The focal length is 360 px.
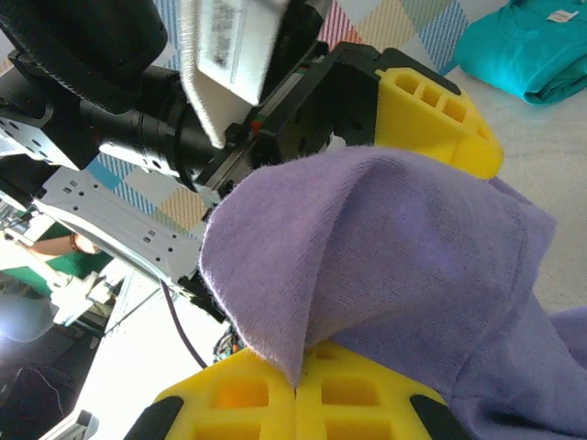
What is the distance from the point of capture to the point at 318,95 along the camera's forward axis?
0.153 m

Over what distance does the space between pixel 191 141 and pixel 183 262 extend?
0.305m

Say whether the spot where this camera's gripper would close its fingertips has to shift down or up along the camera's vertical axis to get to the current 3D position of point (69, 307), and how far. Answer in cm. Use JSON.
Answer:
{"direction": "down", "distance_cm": 26.5}

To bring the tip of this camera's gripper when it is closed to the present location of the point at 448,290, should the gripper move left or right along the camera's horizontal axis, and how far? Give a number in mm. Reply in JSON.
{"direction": "right", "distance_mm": 36}

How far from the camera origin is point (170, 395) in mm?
64

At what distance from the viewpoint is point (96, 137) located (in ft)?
0.673

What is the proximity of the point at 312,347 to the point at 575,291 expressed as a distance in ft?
1.025

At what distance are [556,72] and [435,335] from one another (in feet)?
1.499

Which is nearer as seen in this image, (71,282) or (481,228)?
(481,228)

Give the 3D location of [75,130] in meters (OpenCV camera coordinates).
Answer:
(-0.122, -0.052, 0.204)

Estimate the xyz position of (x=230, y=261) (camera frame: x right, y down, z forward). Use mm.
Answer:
(-11, 8, 70)

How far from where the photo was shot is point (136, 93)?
0.165 m

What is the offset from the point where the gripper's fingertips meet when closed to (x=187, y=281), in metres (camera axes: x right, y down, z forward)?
(-0.126, 0.039, 0.347)

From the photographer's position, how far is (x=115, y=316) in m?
1.005

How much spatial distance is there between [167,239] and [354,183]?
411 mm

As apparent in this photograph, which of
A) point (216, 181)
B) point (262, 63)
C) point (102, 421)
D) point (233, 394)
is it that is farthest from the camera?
point (102, 421)

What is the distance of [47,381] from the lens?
274.3 cm

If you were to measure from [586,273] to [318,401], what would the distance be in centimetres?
33.5

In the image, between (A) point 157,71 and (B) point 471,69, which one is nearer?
(A) point 157,71

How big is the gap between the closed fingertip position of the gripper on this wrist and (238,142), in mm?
86

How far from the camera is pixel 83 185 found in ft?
1.394

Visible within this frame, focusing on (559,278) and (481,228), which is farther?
(559,278)

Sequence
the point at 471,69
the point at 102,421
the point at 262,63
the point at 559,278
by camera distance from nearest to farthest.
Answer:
1. the point at 262,63
2. the point at 559,278
3. the point at 471,69
4. the point at 102,421

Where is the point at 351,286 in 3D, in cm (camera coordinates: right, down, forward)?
(1.3, 1.4, 7.5)

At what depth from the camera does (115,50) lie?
145 mm

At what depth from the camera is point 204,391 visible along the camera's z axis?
0.065 meters

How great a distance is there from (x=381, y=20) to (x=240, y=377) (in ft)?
2.337
